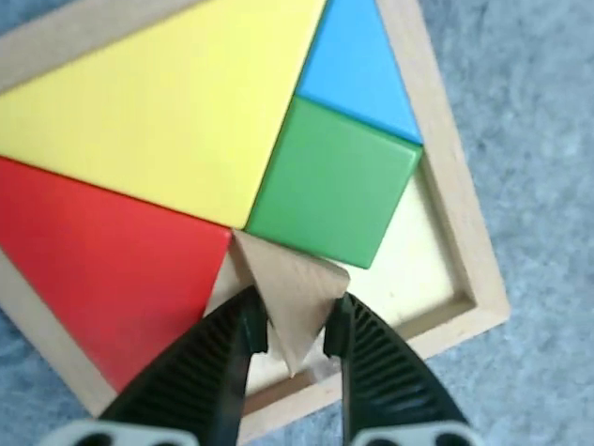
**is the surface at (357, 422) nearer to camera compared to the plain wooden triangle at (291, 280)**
yes

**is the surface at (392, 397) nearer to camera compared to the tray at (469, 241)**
yes

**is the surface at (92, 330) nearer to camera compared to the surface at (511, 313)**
yes

